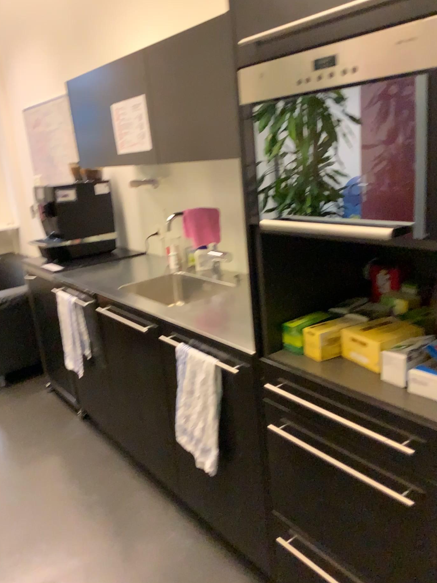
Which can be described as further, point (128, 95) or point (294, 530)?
point (128, 95)

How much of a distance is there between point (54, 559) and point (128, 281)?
120 cm

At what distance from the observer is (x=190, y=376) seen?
5.65ft

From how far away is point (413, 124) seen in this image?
910 millimetres

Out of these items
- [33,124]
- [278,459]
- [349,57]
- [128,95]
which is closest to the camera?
[349,57]

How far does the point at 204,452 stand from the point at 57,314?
124 centimetres

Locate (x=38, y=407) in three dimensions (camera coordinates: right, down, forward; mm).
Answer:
(-1120, 718, 3146)

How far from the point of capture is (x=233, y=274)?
7.64 ft

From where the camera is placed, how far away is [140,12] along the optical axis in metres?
2.62

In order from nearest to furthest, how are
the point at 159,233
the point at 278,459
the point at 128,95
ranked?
the point at 278,459
the point at 128,95
the point at 159,233

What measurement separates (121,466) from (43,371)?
1301 millimetres

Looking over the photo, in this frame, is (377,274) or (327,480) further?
(377,274)

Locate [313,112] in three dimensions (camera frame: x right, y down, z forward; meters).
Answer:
(0.21, -0.39, 1.08)

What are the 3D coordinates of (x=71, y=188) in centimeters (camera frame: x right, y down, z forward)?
(-87, -61, 298)

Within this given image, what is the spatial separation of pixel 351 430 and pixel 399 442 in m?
0.17

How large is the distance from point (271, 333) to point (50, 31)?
3278 millimetres

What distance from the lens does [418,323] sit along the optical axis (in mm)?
1276

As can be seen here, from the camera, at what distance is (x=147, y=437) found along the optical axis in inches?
91.2

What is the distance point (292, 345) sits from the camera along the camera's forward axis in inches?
55.1

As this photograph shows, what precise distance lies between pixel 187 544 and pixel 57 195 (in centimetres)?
200

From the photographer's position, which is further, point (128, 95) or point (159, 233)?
point (159, 233)

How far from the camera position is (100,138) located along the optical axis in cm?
248

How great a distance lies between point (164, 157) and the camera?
6.71ft
